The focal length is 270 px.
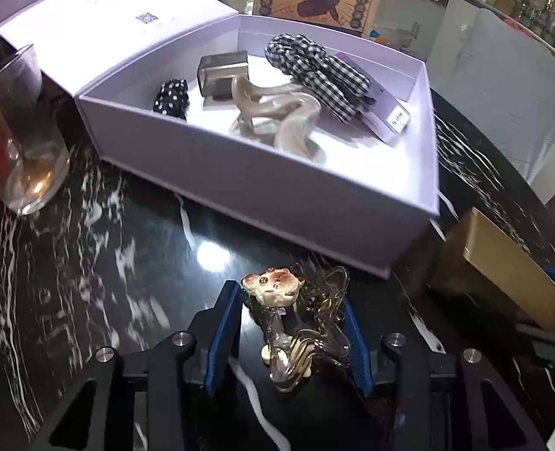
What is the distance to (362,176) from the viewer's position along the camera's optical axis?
176 millimetres

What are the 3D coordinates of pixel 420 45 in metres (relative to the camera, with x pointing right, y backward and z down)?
(1.116, -1.512, -1.420)

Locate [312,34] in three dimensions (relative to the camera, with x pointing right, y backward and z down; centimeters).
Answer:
(3.6, -23.2, -20.8)

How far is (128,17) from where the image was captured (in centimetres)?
16.1

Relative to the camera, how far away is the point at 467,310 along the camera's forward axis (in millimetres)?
122

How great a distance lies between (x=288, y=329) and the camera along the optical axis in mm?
99

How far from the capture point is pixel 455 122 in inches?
9.93

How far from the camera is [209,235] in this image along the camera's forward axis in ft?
0.477

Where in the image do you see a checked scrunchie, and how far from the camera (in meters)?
[318,70], 0.172 meters

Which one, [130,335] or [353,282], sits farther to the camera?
[353,282]

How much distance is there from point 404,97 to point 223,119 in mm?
196

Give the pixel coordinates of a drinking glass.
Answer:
(15, 135)

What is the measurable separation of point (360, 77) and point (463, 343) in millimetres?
190

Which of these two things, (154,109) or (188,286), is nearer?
(188,286)

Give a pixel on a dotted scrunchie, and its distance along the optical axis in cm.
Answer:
[171, 98], 17.6 cm

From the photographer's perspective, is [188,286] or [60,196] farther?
[60,196]

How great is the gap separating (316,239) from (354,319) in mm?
55

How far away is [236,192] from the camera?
13.4 centimetres

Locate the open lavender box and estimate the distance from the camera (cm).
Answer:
[287,195], 11.9 cm

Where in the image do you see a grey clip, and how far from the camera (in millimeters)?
(223,70), 188 millimeters

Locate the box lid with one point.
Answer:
(115, 14)

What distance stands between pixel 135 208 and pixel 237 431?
0.138 meters

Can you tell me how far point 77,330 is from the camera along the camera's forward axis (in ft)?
0.348
